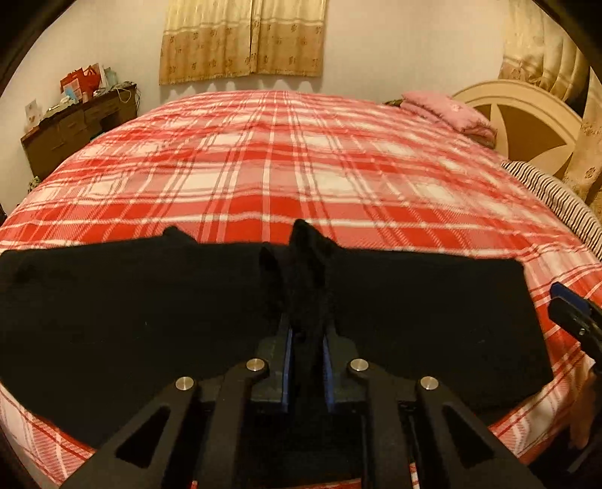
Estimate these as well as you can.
Query: Need to know the nearer one: the spot at pixel <339, 396> or the spot at pixel <496, 265>.
Result: The spot at pixel <339, 396> and the spot at pixel <496, 265> differ in depth, and the closer of them is the spot at pixel <339, 396>.
Query: Need to know the nearer one: the spot at pixel <155, 294> or the spot at pixel <220, 248>.
Result: The spot at pixel <155, 294> and the spot at pixel <220, 248> differ in depth, and the closer of them is the spot at pixel <155, 294>.
Query: Need to know the nearer one: the spot at pixel <397, 438> or the spot at pixel <165, 328>.
Result: The spot at pixel <397, 438> and the spot at pixel <165, 328> differ in depth, and the closer of them is the spot at pixel <397, 438>.
Query: Depth of the spot at pixel <384, 328> from the viewer (cm)?
Result: Along the camera's viewing axis, the spot at pixel <384, 328> is 12.7 cm out.
Query: If you measured straight from the spot at pixel <397, 438> to the spot at pixel <496, 265> with a ruler, what would you get (cm)?
Result: The actual distance between the spot at pixel <397, 438> and the spot at pixel <496, 265> is close to 21.6 cm.
